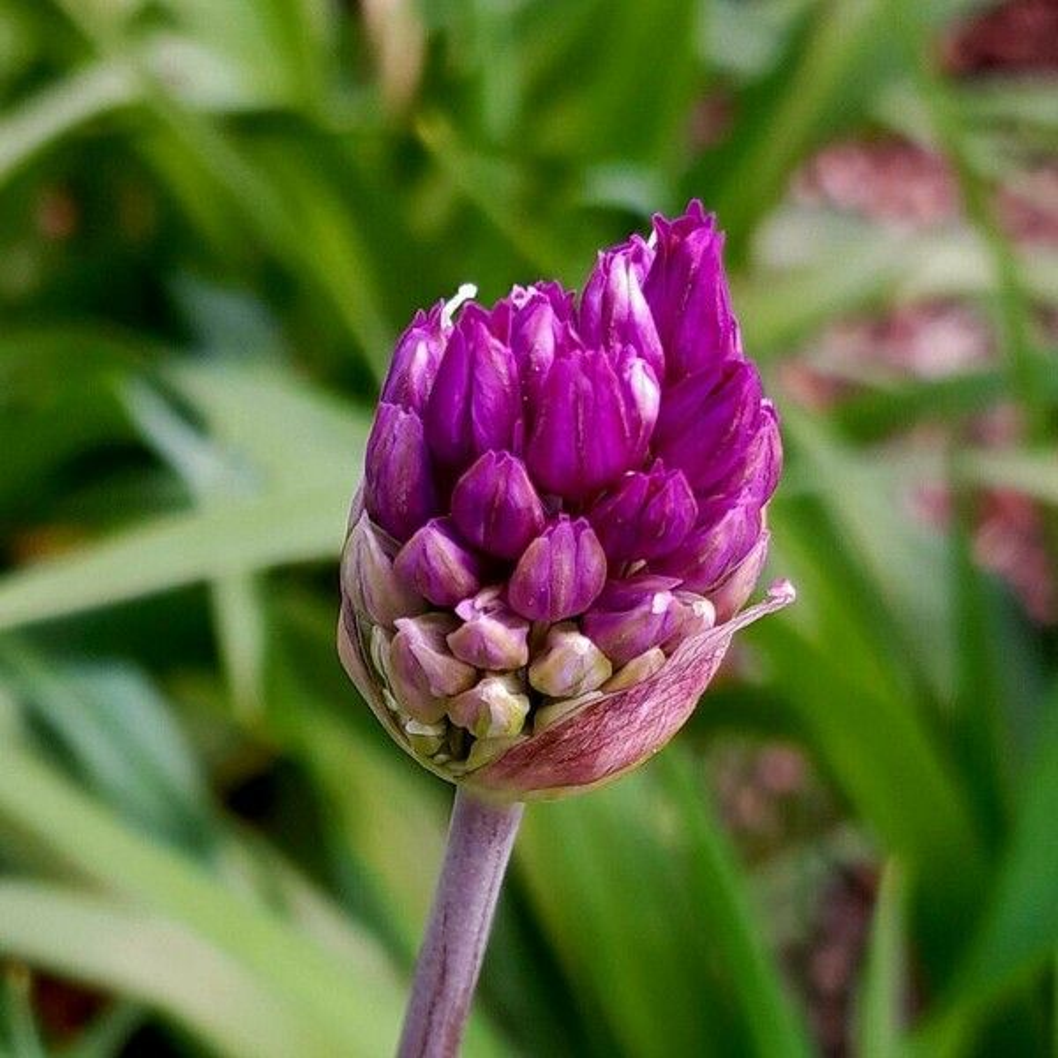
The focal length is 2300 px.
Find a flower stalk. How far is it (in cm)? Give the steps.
Pixel: (457, 924)
Edges: (425, 1055), (489, 801)
Span in pixels = √((489 - 425)² + (1055 - 801)²) = 262 px
Real span ≈ 2.1 cm
Distance = focal length × real span / span in pixels = 2300 × 2.1 / 262 = 18.4 cm
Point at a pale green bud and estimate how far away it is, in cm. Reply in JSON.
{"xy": [376, 577], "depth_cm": 17.1}
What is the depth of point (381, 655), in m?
0.172
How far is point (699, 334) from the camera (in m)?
0.173
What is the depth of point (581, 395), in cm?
16.6
